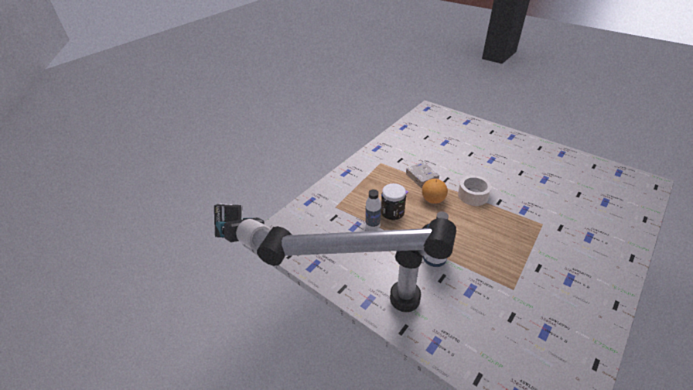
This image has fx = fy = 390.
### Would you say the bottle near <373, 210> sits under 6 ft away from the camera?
yes

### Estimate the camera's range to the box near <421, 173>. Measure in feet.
4.5 ft

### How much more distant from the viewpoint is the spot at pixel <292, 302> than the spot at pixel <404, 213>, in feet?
2.0 ft

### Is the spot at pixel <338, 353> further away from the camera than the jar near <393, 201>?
yes

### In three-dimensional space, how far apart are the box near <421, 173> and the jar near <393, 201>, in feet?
0.8 ft

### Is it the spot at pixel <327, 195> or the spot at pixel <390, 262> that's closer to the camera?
the spot at pixel <390, 262>

